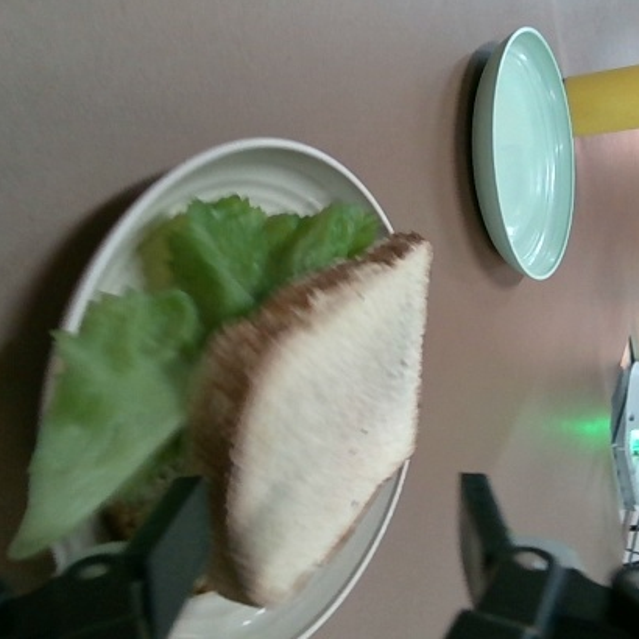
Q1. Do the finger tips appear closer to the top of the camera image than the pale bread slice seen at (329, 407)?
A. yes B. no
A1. B.

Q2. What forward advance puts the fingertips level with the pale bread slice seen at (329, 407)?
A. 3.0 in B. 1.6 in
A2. B.

